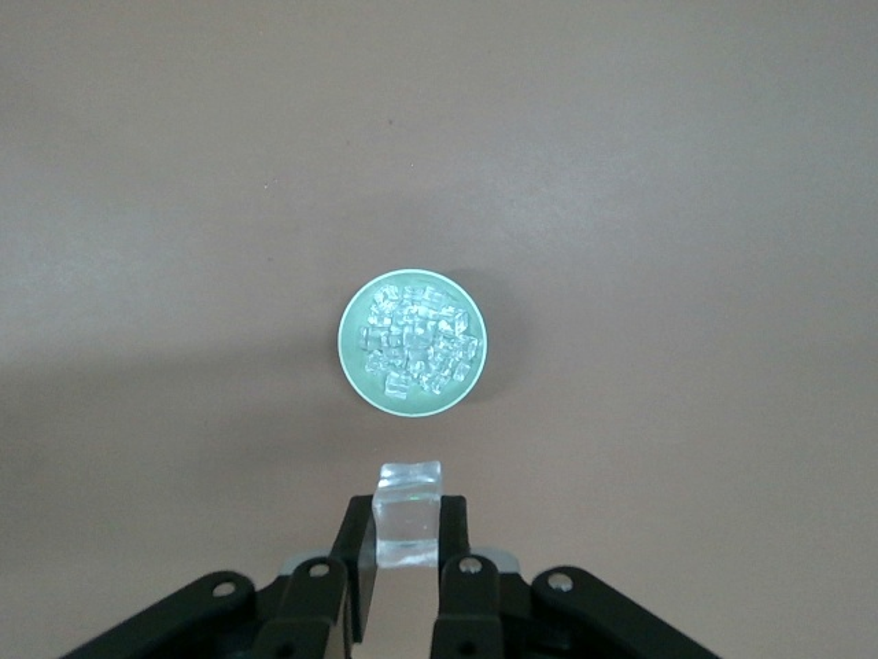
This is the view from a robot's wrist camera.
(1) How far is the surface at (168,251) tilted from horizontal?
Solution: 0°
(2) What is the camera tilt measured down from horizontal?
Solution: 82°
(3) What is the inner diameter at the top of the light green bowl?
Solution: 12.8cm
